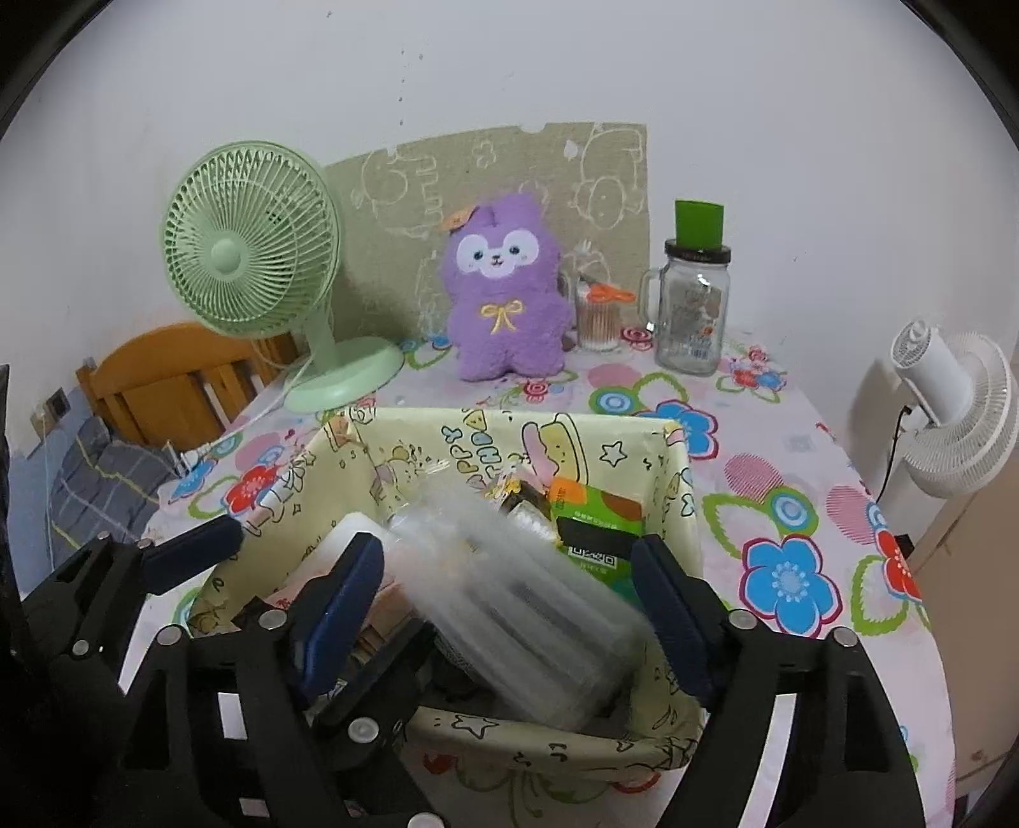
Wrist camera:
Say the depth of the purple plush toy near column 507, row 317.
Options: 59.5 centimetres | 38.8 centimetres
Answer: 38.8 centimetres
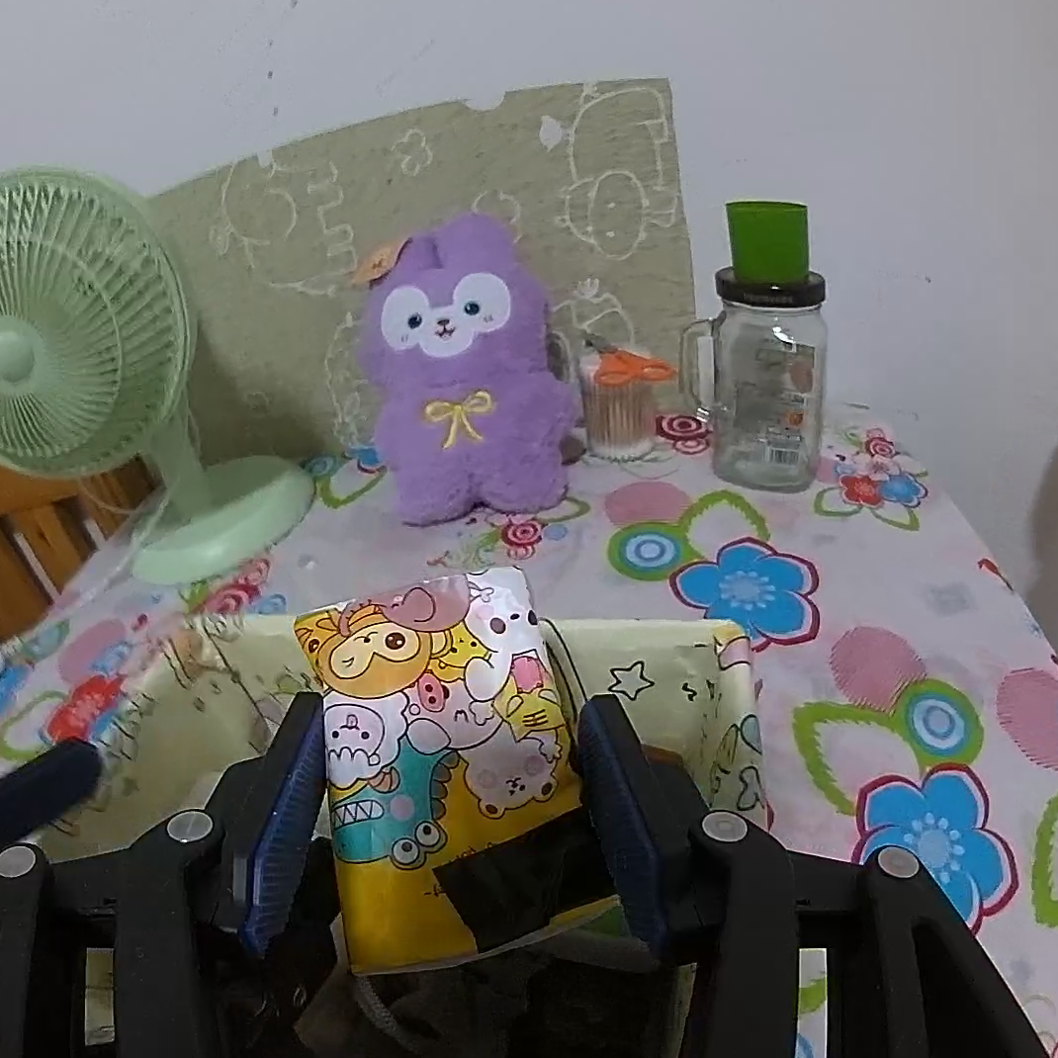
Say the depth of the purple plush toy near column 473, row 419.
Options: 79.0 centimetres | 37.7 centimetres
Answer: 37.7 centimetres
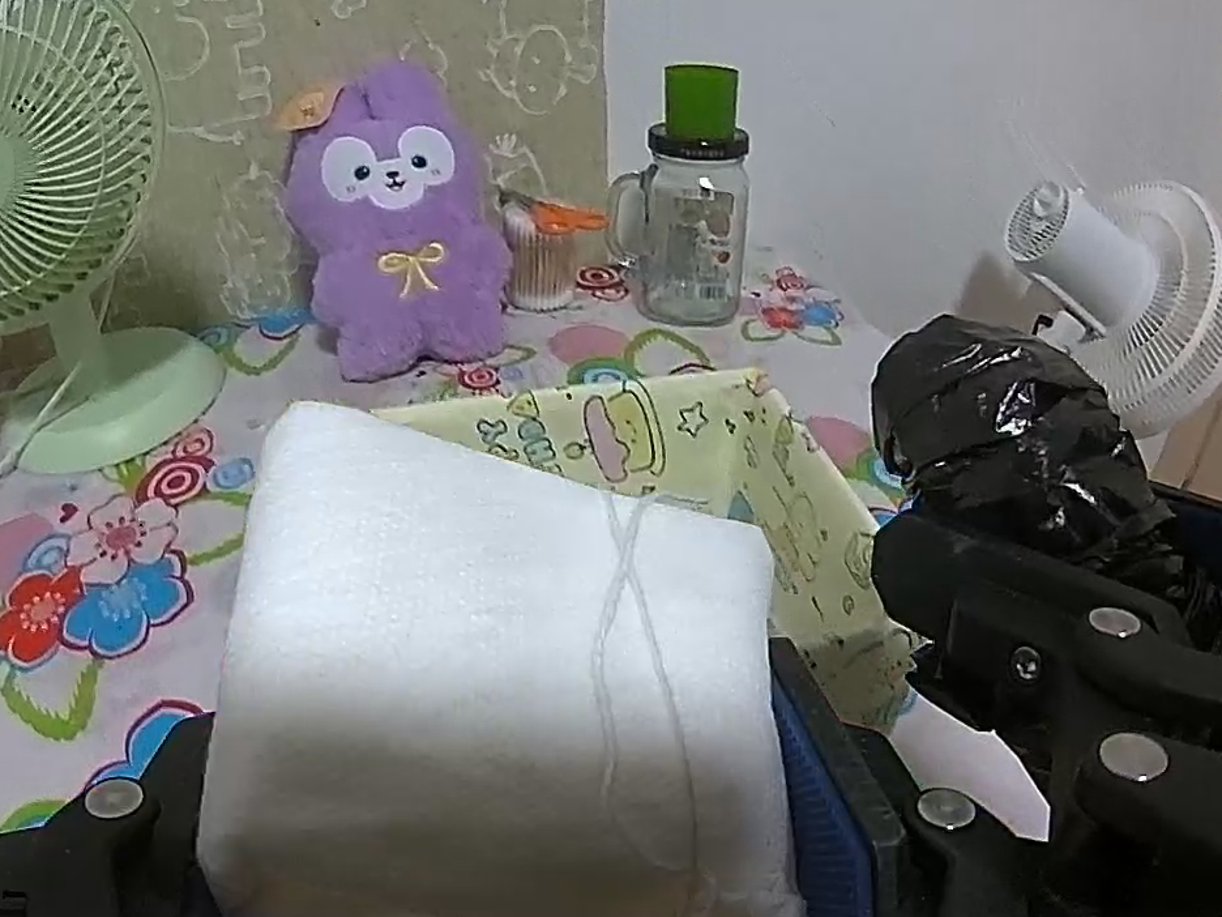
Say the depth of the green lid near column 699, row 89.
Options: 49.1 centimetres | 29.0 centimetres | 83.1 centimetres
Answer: 49.1 centimetres
